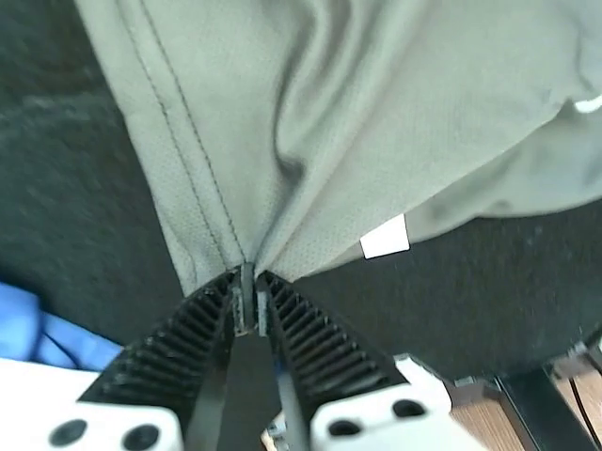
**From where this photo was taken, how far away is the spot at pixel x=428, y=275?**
The depth is 22.4 centimetres.

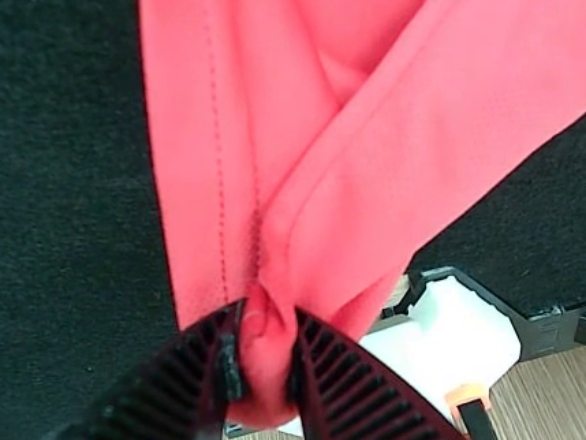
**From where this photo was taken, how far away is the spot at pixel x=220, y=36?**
The depth is 13.3 centimetres.

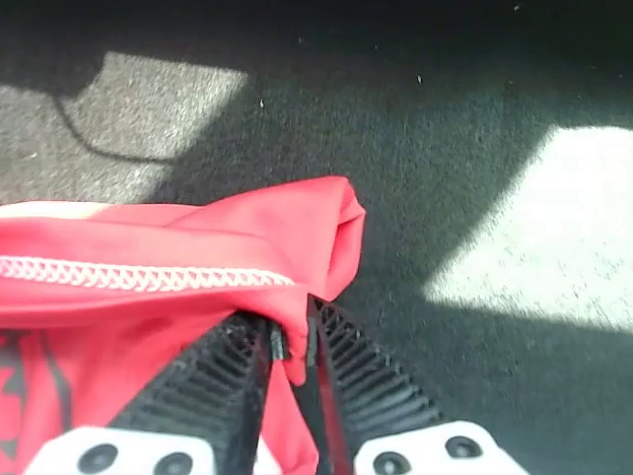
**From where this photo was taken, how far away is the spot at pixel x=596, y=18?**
The depth is 21.6 centimetres.

